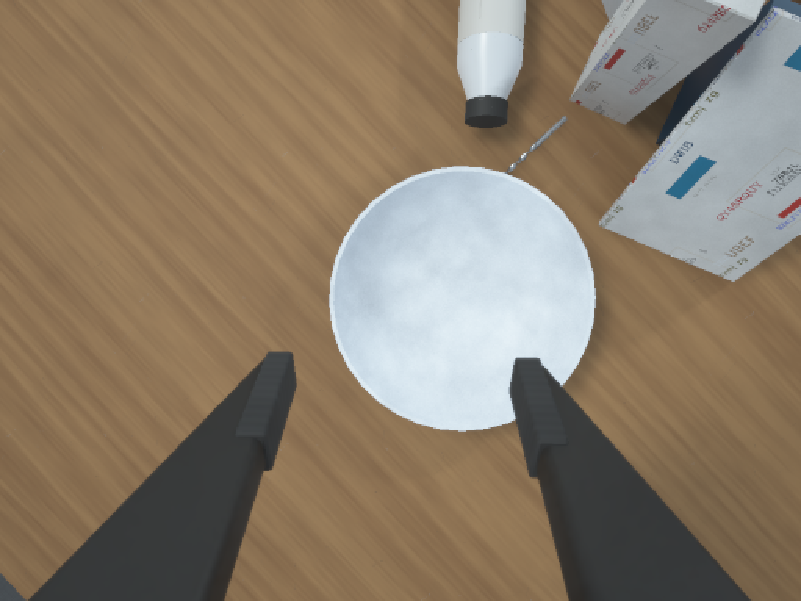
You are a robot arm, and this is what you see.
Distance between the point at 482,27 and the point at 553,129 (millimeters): 89 millimeters
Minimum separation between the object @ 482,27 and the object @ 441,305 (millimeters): 36 millimeters
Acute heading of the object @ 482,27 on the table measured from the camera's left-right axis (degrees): 87°
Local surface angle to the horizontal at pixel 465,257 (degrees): 0°
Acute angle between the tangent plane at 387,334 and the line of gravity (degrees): 57°
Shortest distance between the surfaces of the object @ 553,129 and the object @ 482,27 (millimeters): 27 millimeters
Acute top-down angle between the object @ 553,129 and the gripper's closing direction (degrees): 44°
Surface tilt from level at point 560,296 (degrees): 45°
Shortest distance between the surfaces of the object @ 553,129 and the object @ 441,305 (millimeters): 25 millimeters
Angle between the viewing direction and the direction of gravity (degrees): 5°
